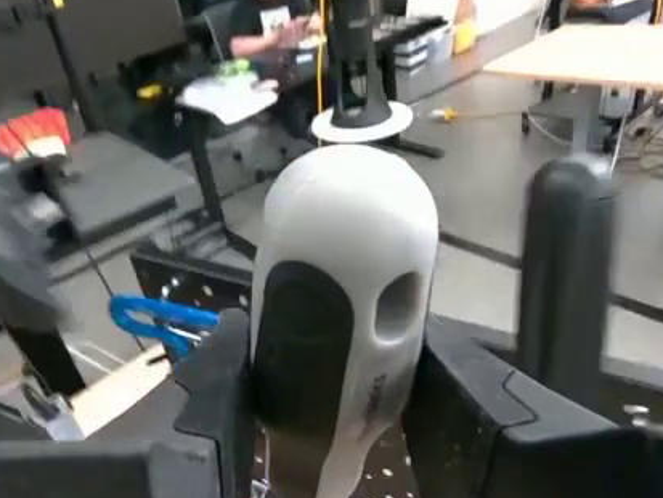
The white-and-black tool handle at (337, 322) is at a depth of 3 in.
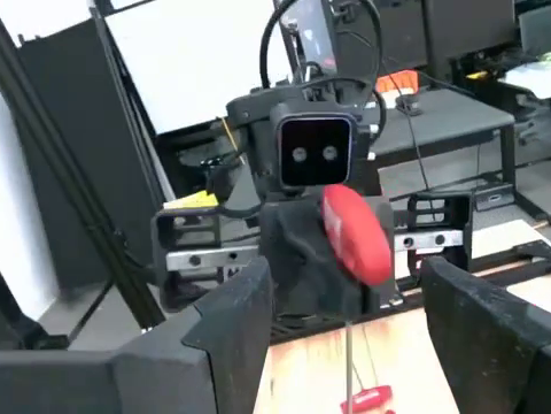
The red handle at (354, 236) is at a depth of 5 in.
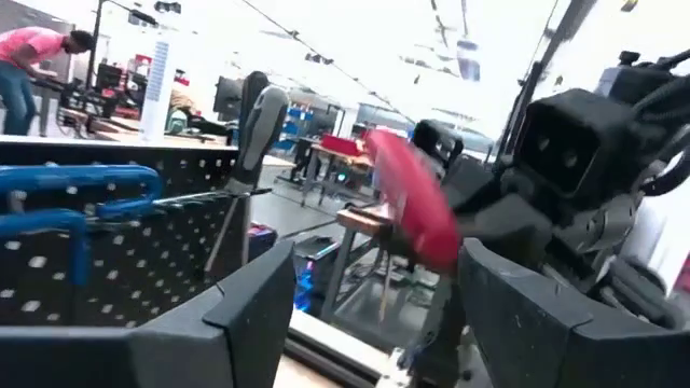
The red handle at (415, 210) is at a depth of 6 in.
